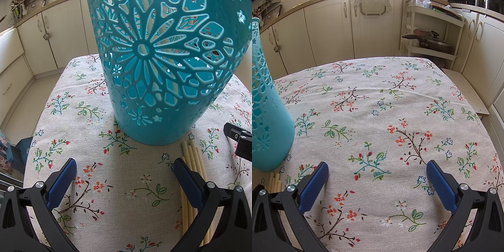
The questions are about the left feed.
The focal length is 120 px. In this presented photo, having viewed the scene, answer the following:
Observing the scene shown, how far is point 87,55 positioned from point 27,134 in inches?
29.83

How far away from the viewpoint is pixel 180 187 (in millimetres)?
98

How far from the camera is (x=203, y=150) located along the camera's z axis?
0.397ft

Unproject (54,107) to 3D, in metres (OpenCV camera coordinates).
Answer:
(-0.110, -0.029, 0.158)

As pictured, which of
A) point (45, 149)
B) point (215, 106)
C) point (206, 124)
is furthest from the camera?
point (215, 106)

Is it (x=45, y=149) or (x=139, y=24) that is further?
(x=45, y=149)

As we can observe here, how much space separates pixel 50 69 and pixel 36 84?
0.228 m

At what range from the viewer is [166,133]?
0.103 m

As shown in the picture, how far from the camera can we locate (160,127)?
0.093m

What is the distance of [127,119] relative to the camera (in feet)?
0.351

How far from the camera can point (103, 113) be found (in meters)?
0.152

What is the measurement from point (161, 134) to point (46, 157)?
0.425 ft

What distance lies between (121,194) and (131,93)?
0.288 ft

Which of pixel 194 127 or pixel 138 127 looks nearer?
pixel 138 127

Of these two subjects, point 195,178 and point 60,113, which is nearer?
point 195,178

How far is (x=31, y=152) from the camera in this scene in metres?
0.116

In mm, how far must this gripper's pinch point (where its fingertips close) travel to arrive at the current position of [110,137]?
28

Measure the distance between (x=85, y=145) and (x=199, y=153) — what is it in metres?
0.129

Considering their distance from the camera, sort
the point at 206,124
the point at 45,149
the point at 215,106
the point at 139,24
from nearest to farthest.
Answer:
1. the point at 139,24
2. the point at 45,149
3. the point at 206,124
4. the point at 215,106

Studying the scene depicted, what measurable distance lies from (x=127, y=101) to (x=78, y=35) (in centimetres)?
105.4

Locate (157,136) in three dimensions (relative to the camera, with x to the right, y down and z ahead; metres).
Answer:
(0.029, 0.010, 0.108)

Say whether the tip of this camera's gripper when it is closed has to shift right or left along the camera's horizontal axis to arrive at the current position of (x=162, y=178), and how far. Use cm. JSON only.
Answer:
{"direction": "right", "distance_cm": 3.8}

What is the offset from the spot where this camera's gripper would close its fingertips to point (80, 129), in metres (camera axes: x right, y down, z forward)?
(-0.053, -0.031, 0.007)

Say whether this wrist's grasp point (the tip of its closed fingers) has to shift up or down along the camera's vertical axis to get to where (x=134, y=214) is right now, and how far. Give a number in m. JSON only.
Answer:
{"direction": "down", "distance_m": 0.044}

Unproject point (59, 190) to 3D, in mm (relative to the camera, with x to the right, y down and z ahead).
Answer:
(-50, 48, 69)

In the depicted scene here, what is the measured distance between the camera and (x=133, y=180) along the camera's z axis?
106 mm

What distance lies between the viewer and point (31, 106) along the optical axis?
2.608 feet
